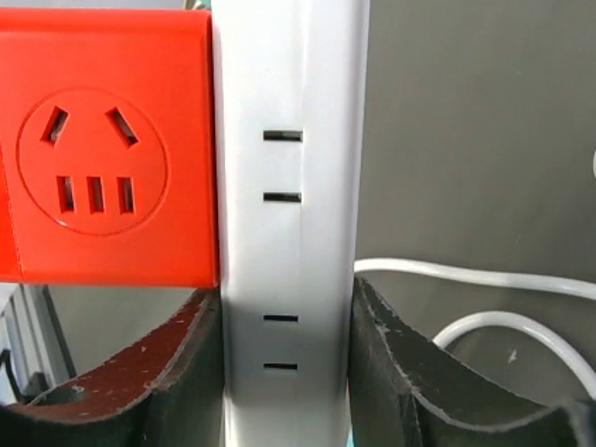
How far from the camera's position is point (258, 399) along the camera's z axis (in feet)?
0.435

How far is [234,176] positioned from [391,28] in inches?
12.84

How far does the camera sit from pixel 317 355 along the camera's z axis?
0.416 ft

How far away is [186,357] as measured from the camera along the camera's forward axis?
93 mm

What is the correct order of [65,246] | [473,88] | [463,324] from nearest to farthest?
[65,246] → [463,324] → [473,88]

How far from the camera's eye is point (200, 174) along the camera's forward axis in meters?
0.115

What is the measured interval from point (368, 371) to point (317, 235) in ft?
0.095

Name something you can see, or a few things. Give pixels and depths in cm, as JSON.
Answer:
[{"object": "white plastic power strip", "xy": [286, 70], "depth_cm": 10.4}]

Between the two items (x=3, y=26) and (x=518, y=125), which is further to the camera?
(x=518, y=125)

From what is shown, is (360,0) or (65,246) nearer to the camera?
(360,0)

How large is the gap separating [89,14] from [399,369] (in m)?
0.087

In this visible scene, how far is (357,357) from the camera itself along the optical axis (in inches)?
4.75

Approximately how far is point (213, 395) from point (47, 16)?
0.265 feet

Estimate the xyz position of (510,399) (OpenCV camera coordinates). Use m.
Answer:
(0.030, 0.025, 0.078)

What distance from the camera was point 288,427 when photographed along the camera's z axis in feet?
0.447

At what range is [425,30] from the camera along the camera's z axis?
37.4 cm

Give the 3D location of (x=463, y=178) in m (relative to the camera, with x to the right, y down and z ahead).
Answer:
(0.095, -0.026, 0.317)

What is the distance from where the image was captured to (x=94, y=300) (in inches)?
24.25
